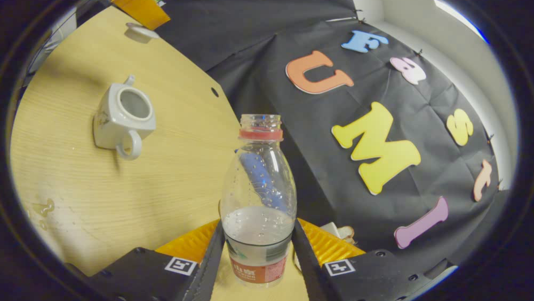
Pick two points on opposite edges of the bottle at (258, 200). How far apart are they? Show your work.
True size ≈ 5.7 cm
Opposite edges: (221, 200), (295, 200)
Size in pixels = 295 - 221 = 74 px
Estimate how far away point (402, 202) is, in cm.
51.4
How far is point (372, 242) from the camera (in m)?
0.524
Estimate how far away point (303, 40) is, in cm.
75.3
